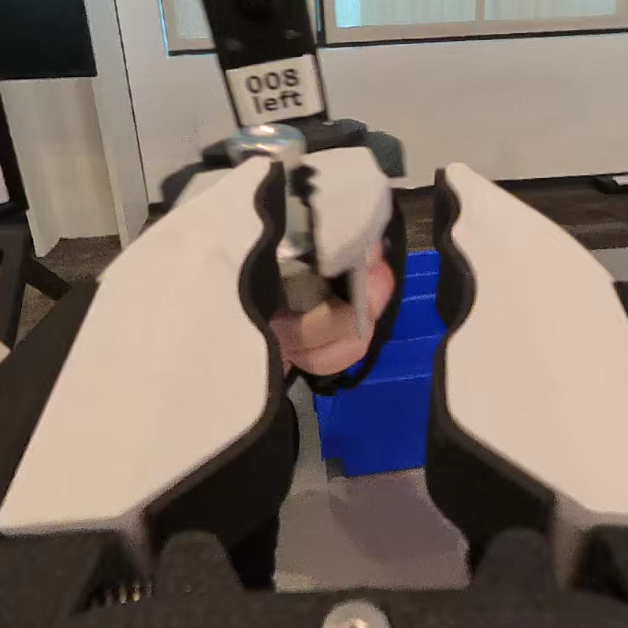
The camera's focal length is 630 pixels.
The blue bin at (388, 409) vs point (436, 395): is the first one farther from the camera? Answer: yes
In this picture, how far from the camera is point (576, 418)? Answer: About 7.5 centimetres.
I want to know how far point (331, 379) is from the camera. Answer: Close to 28.9 centimetres.
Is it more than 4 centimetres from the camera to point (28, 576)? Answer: yes
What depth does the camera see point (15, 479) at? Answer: Roughly 7.4 centimetres.
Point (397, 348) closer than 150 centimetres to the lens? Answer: yes
